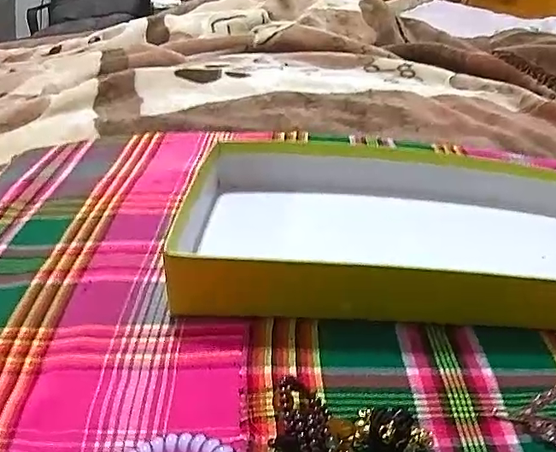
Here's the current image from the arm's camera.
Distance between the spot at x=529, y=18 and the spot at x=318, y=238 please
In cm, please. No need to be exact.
Close to 180 cm.
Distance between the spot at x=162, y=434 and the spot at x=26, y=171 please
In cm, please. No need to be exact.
Close to 32 cm.
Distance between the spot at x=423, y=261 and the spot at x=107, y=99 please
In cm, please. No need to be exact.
Close to 65 cm.
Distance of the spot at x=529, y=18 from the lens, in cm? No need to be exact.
I'd say 168 cm.
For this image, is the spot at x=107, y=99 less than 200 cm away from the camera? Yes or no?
yes
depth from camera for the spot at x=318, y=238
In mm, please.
Roughly 311 mm.
